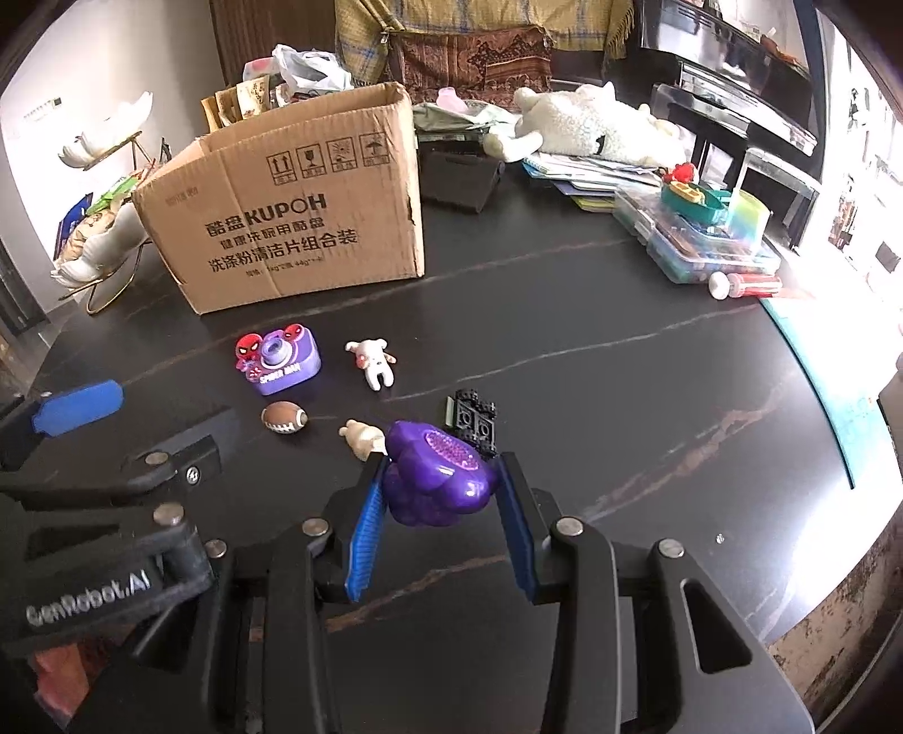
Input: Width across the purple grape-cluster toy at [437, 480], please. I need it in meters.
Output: 0.035
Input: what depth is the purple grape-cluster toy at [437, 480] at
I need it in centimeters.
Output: 9.5
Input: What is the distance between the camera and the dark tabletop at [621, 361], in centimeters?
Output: 22.5
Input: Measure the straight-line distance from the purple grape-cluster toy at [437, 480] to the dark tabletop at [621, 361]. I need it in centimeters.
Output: 18.7
